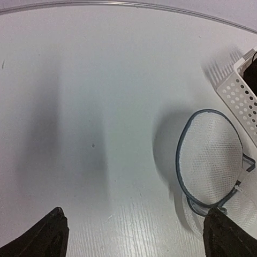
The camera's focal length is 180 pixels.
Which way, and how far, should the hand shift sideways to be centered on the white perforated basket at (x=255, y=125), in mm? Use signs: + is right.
+253
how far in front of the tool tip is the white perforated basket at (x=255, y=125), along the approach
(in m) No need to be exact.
0.24
